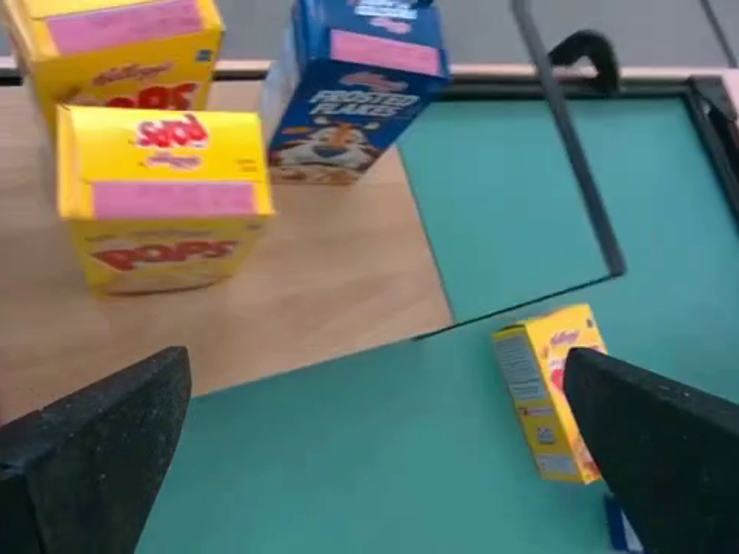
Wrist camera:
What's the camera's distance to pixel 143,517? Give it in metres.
roughly 0.085 m

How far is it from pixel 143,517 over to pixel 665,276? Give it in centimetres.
roughly 56.1 cm

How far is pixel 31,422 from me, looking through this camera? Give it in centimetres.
roughly 6.7 cm

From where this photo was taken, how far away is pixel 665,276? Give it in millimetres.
roughly 528 mm

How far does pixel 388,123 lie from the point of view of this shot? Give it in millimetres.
roughly 276 mm

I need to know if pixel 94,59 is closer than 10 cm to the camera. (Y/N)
N

